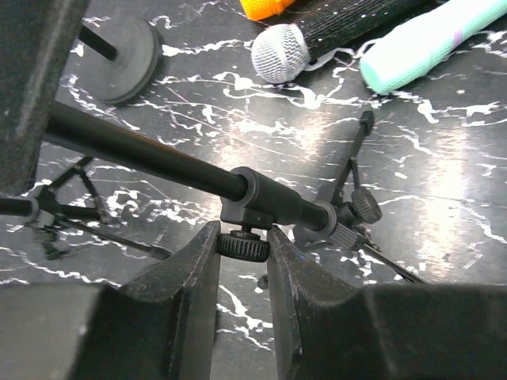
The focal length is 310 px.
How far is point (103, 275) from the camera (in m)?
0.351
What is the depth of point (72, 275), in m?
0.364
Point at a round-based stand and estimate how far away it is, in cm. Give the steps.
Position in the image: (115, 81)
Opposite edges: (98, 99), (145, 21)
Size in the image = sqrt((145 - 98)^2 + (99 - 21)^2) = 91 px
Physical size ≈ 10.9 cm
Depth = focal length * physical size / size in the image = 310 * 10.9 / 91 = 37.1 cm
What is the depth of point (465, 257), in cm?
24.5
